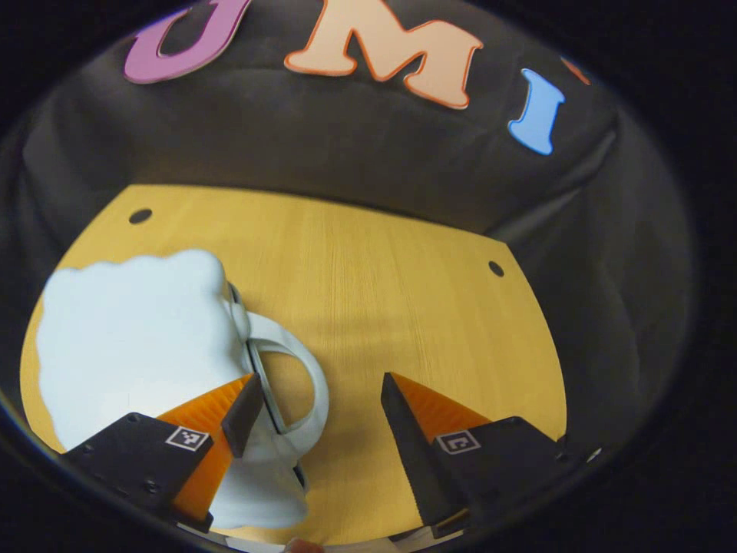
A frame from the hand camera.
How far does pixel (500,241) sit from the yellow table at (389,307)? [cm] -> 49.0 centimetres
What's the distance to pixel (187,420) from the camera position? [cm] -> 6.9 centimetres
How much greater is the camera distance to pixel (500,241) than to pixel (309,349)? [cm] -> 36.6 centimetres
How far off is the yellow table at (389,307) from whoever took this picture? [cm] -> 37.0 centimetres
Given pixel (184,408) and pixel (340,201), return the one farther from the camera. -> Pixel (340,201)
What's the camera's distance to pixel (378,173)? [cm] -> 43.5 centimetres
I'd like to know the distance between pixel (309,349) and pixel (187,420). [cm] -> 21.7 centimetres
